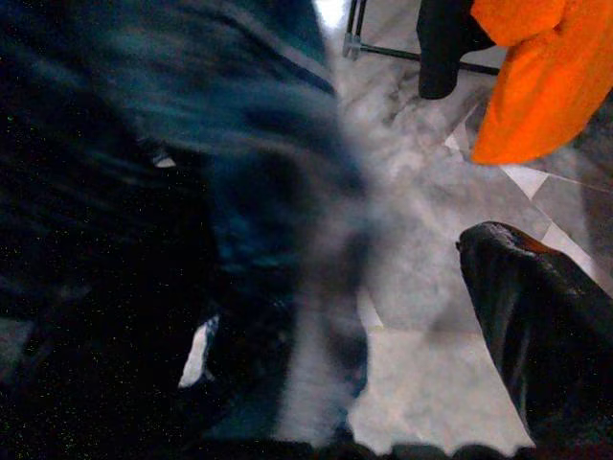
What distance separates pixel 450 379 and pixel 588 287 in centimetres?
68.0

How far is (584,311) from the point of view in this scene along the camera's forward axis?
0.060 meters

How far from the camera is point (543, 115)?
0.717 meters

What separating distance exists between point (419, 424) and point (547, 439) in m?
0.640

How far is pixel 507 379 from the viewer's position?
7.5 centimetres

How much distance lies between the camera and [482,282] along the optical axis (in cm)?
8.3

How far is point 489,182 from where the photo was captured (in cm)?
90.3

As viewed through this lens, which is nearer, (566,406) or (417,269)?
(566,406)

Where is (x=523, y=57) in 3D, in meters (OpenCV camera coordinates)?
(0.347, -0.270, 0.622)

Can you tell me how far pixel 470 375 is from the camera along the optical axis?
66.8cm

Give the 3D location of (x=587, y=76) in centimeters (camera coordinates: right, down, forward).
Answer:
(46.6, -24.8, 64.5)

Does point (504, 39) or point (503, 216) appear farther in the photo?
point (503, 216)

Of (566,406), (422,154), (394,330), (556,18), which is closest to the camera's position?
(566,406)

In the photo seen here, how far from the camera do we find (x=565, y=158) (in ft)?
3.107

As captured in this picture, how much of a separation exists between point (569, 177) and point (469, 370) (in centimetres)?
55.0

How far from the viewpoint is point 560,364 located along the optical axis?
63 mm

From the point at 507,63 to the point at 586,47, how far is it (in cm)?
10.9

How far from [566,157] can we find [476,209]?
1.005 ft

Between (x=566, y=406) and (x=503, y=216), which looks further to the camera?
(x=503, y=216)

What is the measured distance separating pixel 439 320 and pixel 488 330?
690 millimetres

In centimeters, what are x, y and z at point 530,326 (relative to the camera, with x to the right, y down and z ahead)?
(4.0, 1.8, 6.9)

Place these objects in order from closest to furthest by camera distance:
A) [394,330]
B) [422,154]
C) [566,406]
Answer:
1. [566,406]
2. [394,330]
3. [422,154]

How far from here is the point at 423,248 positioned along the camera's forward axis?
31.59 inches
